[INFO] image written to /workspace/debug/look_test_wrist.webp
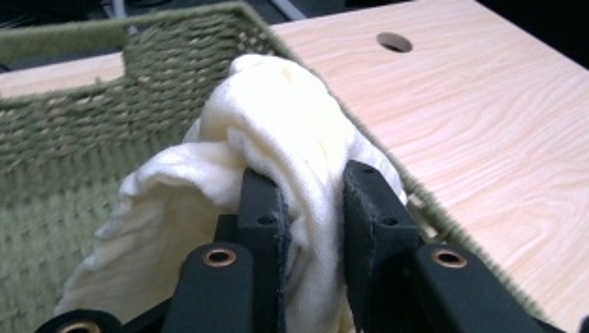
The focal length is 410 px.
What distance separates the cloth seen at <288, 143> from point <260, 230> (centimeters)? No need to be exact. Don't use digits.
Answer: three centimetres
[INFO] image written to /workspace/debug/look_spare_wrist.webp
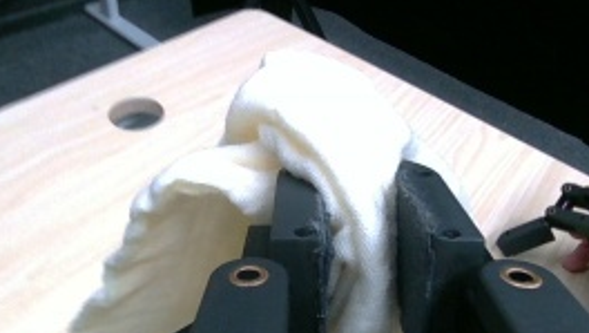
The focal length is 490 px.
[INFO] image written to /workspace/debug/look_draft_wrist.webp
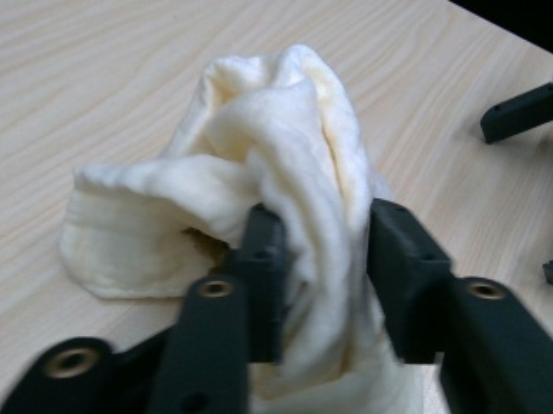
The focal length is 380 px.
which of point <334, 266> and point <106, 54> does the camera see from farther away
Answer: point <106, 54>
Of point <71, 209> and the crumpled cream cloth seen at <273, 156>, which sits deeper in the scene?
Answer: point <71, 209>
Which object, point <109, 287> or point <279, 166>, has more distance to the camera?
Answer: point <109, 287>
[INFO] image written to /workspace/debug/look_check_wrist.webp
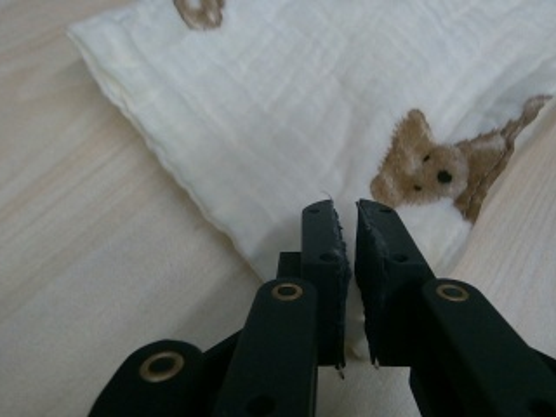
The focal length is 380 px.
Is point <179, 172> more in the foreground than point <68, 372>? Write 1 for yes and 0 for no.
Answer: 0
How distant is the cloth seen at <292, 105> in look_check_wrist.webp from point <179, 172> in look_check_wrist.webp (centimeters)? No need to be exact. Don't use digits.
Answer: five centimetres
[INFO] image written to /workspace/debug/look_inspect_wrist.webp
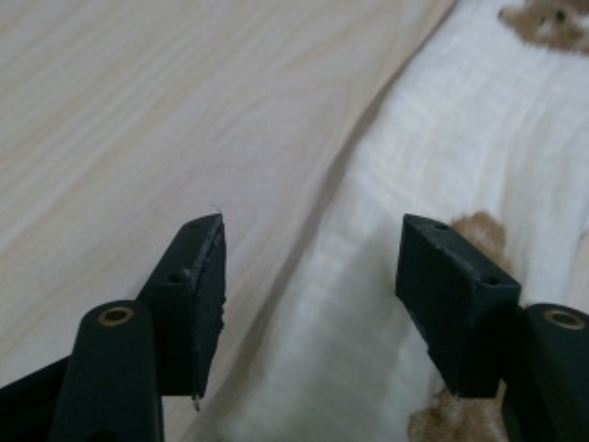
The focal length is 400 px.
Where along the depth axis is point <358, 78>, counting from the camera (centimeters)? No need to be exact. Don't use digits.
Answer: sixteen centimetres
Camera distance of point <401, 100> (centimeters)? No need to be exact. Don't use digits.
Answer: sixteen centimetres
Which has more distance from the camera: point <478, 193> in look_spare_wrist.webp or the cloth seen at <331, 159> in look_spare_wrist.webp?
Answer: point <478, 193> in look_spare_wrist.webp
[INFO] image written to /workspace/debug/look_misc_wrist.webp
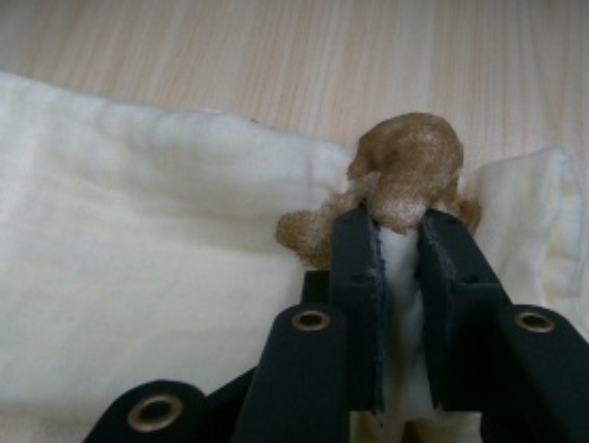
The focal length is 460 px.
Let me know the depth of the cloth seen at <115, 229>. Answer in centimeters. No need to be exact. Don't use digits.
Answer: twelve centimetres
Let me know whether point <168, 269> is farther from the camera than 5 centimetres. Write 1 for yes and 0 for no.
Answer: 1
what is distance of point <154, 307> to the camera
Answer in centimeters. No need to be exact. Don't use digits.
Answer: twelve centimetres
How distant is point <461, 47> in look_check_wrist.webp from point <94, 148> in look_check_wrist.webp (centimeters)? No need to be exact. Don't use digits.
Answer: fifteen centimetres
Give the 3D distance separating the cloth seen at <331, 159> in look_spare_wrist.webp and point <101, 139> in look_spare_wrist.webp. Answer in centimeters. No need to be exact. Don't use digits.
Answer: thirty-eight centimetres
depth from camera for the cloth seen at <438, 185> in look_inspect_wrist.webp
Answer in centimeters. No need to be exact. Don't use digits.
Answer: fourteen centimetres
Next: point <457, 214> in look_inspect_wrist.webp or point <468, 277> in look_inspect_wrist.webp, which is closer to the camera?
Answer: point <468, 277> in look_inspect_wrist.webp
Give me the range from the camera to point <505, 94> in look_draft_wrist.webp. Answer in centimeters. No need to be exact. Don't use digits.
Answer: twenty-six centimetres
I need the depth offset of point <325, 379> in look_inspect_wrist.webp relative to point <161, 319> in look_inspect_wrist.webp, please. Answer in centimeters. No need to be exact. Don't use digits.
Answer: four centimetres
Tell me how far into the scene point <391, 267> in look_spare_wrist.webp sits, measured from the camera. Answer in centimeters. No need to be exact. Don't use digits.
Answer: nine centimetres
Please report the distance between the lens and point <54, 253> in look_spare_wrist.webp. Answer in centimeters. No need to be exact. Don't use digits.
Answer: thirty-four centimetres
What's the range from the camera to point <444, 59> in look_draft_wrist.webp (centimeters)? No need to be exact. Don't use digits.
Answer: twenty-seven centimetres
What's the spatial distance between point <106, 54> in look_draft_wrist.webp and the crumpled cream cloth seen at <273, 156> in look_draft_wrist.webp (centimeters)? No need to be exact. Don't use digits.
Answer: seventeen centimetres
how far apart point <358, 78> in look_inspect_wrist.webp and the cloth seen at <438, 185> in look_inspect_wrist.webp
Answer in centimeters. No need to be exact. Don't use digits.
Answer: six centimetres
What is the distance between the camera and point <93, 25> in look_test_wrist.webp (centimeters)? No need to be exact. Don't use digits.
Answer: twenty-five centimetres
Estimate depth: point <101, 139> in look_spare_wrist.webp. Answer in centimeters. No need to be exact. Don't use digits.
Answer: forty-three centimetres
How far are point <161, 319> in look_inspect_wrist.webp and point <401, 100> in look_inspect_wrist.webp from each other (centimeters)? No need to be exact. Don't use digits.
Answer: thirteen centimetres
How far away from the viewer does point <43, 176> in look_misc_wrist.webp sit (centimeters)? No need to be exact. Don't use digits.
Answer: thirteen centimetres
